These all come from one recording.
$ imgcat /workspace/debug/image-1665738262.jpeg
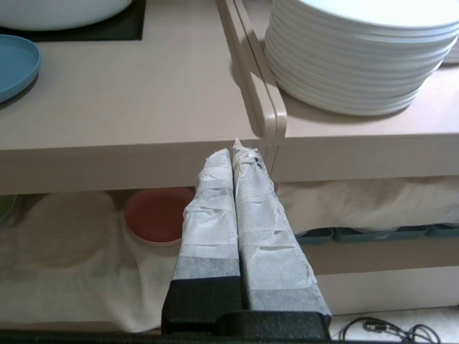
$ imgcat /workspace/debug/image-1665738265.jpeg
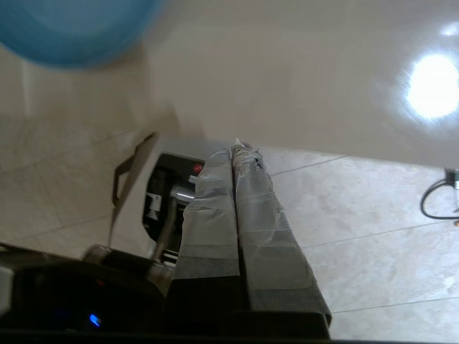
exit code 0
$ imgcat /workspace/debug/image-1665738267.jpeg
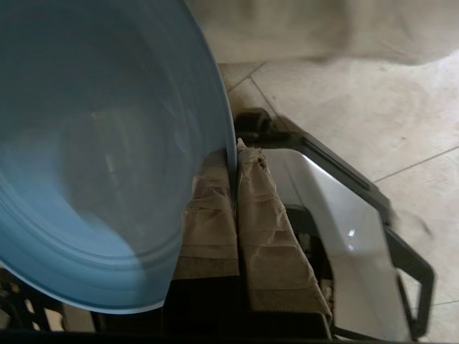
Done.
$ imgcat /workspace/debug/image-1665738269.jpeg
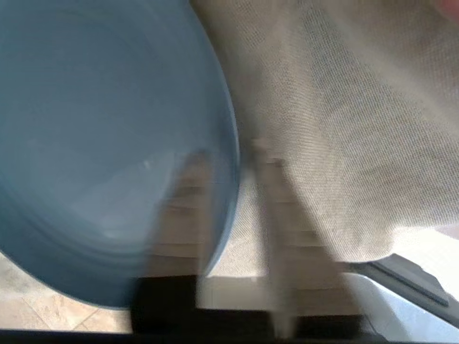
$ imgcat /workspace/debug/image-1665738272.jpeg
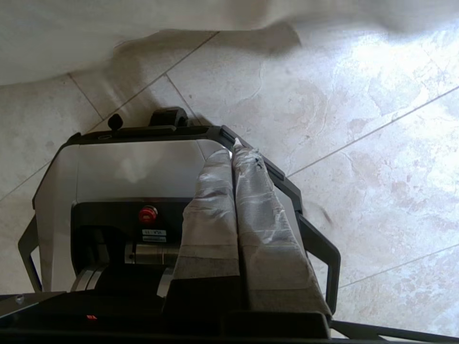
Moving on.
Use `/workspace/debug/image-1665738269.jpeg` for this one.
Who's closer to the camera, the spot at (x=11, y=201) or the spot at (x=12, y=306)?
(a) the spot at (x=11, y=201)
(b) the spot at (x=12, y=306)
a
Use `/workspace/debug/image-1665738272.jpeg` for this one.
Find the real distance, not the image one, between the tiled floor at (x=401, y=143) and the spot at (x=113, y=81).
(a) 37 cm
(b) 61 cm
b
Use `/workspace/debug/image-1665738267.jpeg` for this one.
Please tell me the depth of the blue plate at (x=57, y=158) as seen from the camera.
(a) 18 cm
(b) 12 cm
a
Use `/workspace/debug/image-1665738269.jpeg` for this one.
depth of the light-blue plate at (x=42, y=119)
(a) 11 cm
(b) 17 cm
b
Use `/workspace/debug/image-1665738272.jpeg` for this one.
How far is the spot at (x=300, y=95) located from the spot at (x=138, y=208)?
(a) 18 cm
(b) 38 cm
b
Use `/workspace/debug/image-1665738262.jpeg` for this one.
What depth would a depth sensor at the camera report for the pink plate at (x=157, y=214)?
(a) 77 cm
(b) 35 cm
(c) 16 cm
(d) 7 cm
a
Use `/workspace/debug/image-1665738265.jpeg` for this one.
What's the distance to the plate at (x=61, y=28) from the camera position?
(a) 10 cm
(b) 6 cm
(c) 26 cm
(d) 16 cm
c
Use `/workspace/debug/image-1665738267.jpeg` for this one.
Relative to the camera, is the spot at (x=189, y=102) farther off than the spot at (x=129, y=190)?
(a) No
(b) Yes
a
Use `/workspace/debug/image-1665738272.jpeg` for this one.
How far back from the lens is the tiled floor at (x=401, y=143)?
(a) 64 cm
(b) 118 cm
a
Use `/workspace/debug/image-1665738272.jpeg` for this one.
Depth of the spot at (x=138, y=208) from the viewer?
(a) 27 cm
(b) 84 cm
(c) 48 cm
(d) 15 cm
c
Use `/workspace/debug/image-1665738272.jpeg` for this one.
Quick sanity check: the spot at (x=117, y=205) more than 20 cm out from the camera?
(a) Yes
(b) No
a
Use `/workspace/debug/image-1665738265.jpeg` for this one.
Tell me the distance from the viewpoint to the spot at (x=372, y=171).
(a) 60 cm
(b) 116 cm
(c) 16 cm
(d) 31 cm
b
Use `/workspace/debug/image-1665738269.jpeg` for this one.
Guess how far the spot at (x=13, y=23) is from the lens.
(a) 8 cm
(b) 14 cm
b
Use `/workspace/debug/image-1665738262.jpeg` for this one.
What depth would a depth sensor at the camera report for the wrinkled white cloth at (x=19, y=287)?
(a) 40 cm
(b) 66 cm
b
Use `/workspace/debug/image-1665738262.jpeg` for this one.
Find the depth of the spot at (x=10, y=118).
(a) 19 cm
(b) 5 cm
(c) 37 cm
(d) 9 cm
c
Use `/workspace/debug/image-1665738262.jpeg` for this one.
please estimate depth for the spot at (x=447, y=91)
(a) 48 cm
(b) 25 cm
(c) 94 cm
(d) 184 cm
a
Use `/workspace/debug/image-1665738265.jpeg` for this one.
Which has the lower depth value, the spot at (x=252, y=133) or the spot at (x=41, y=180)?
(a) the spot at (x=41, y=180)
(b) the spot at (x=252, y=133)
b
